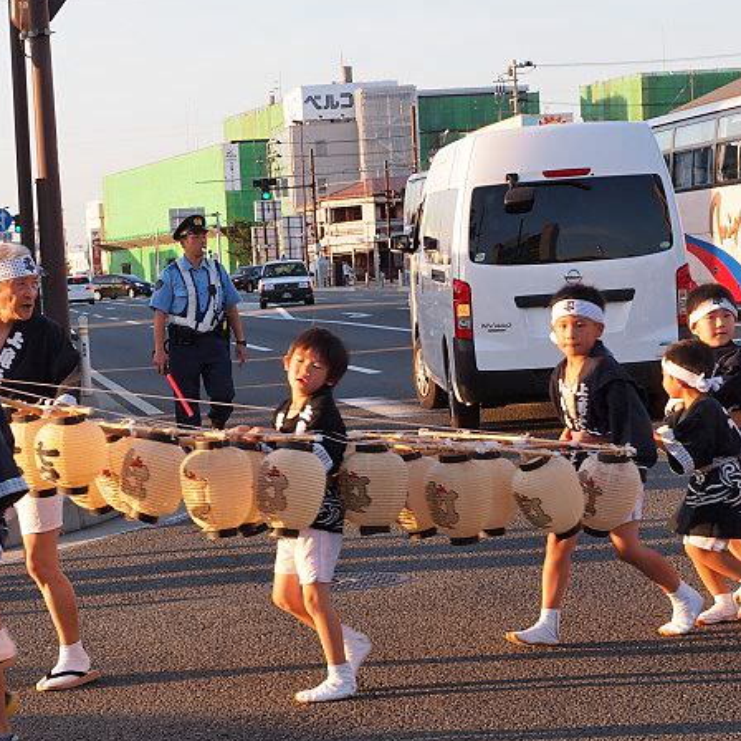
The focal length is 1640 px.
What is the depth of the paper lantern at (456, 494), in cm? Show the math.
Edges: (446, 453), (468, 544)
Real size ≈ 37.5 cm
Size in the image = sqrt((468 - 446)^2 + (544 - 453)^2) = 94 px
Depth = focal length * real size / size in the image = 1640 * 37.5 / 94 = 654.3 cm
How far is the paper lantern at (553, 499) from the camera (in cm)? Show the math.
Edges: (553, 454), (552, 534)
Real size ≈ 32.7 cm
Size in the image = sqrt((553 - 552)^2 + (534 - 454)^2) = 80 px
Depth = focal length * real size / size in the image = 1640 * 32.7 / 80 = 670.4 cm
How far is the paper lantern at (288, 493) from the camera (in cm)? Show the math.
Edges: (290, 443), (290, 530)
Real size ≈ 33.6 cm
Size in the image = 530 - 443 = 87 px
Depth = focal length * real size / size in the image = 1640 * 33.6 / 87 = 633.4 cm
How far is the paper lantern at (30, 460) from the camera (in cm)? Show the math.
Edges: (24, 412), (39, 497)
Real size ≈ 35.2 cm
Size in the image = sqrt((39 - 24)^2 + (497 - 412)^2) = 86 px
Depth = focal length * real size / size in the image = 1640 * 35.2 / 86 = 671.3 cm
